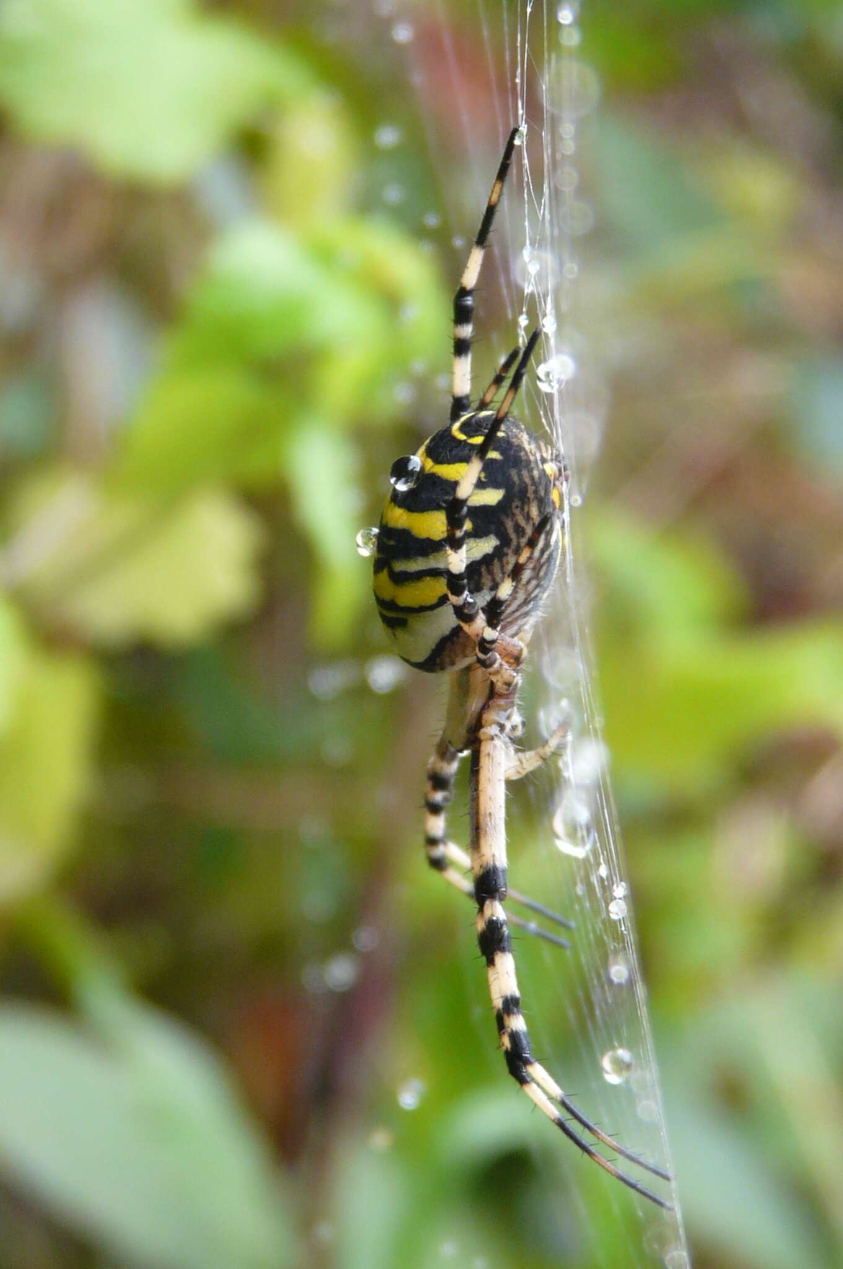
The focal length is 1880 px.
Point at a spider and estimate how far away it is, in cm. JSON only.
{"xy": [480, 639], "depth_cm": 9.1}
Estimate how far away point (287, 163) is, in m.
0.135
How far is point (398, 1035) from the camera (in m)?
0.132
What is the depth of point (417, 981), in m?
0.132
